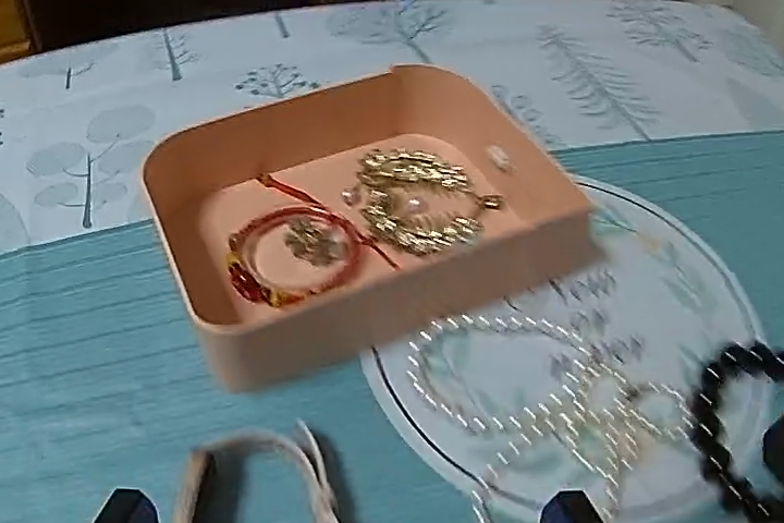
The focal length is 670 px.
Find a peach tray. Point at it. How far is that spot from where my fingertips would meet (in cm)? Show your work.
Where the fingertips would meet: at (339, 506), depth ~ 13.1 cm
Peach tray: at (201, 174), depth ~ 33.2 cm
Forward = object depth - fingertip depth = 33.2 - 13.1 = 20.1 cm
Right of the fingertips ~ -7.0 cm
Down from the fingertips ~ -11.5 cm
Straight-line distance = sqrt(forward**2 + right**2 + down**2) = sqrt(20.1**2 + (-7.0)**2 + (-11.5)**2) = 24.2 cm
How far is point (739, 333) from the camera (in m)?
0.291
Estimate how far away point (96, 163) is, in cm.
36.5
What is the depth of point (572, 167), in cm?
36.0
